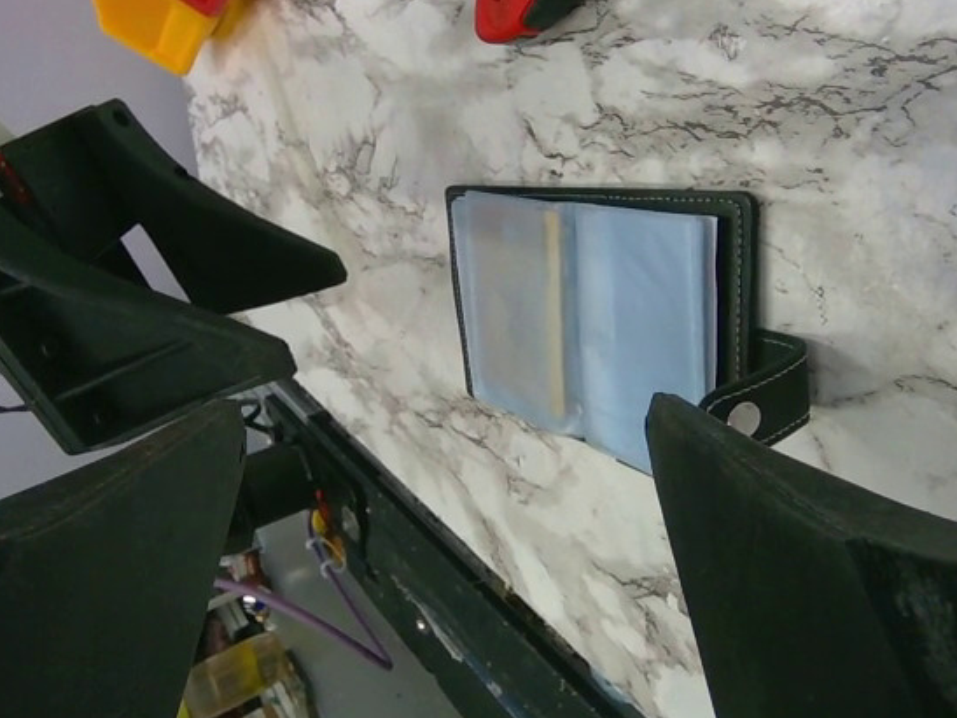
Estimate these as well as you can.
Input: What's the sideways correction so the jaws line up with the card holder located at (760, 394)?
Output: Roughly 80 mm to the right.
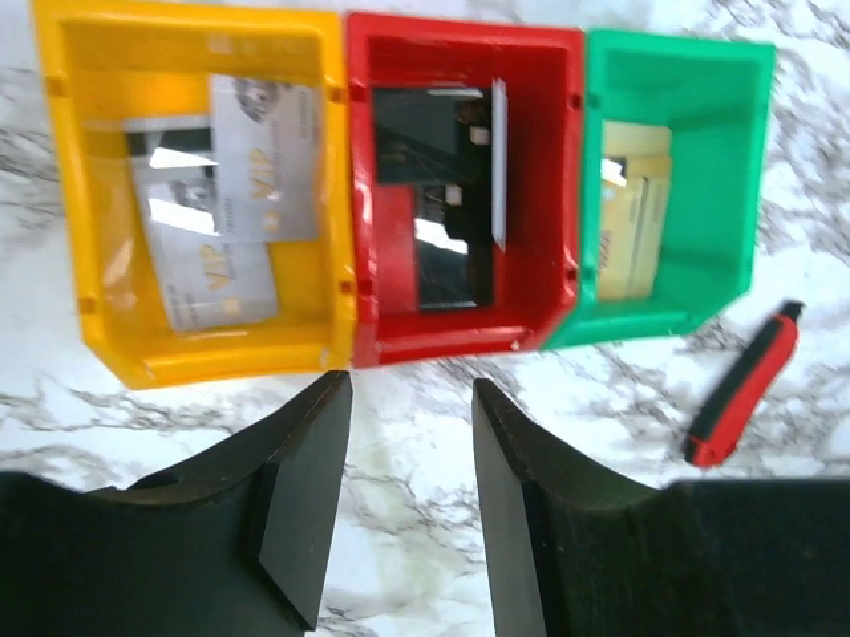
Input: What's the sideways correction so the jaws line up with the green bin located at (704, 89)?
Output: Roughly 179 mm to the right.
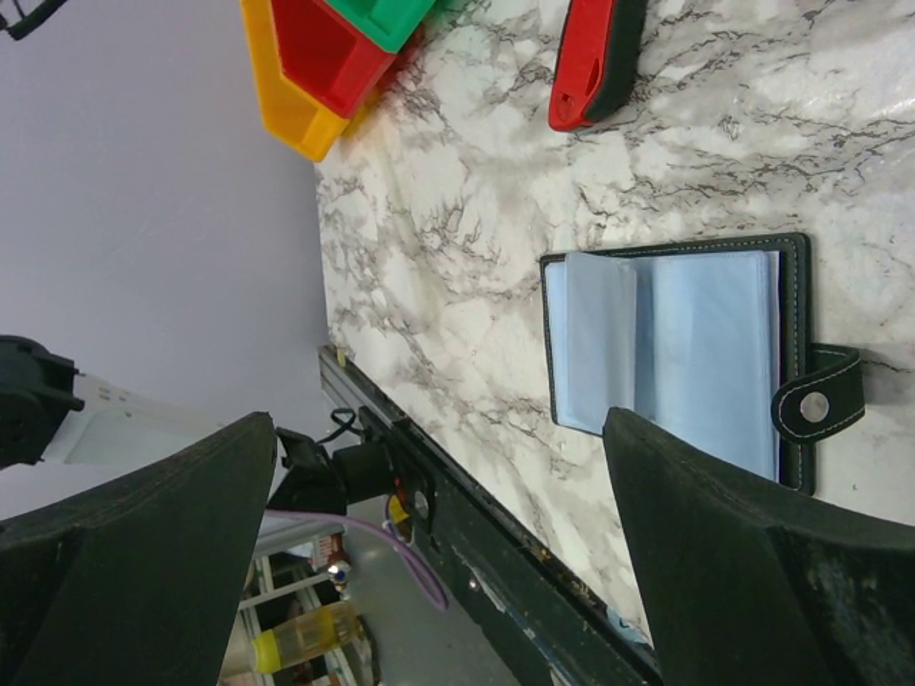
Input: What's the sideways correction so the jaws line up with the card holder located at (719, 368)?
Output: Roughly 115 mm to the right.
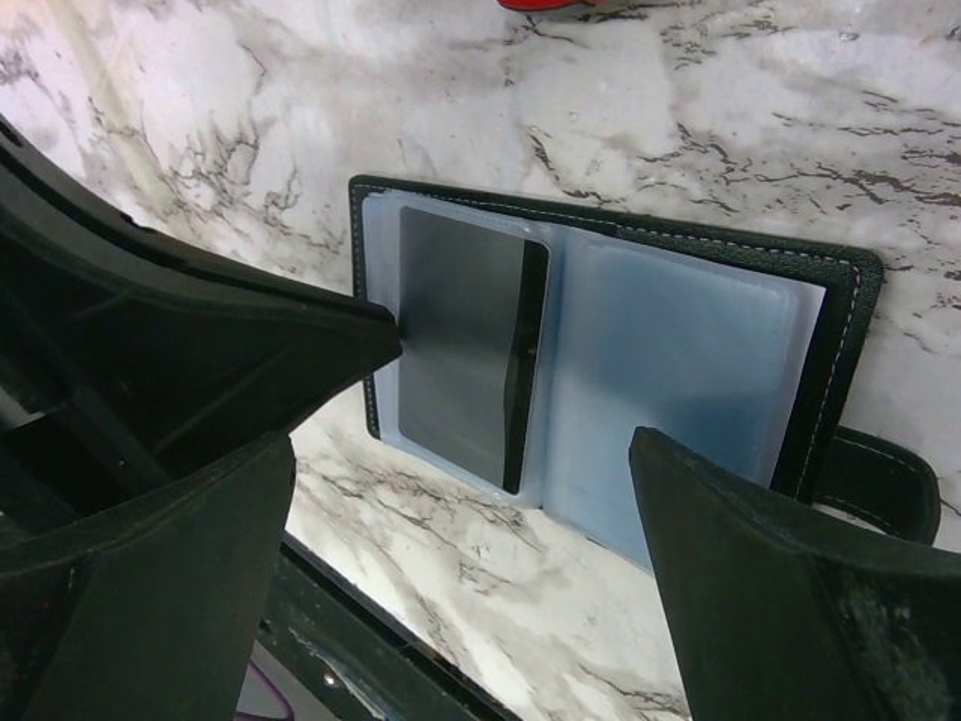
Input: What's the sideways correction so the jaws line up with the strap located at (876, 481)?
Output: Roughly 94 mm to the right.
